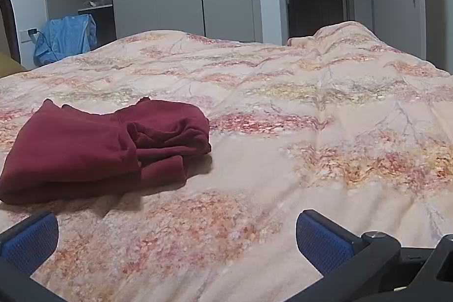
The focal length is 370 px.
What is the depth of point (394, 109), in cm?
54.6
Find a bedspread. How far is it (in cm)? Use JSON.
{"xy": [335, 123], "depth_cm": 53.5}
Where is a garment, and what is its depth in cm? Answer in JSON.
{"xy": [67, 152], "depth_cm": 40.5}
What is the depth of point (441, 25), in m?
2.16
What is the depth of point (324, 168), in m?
0.40
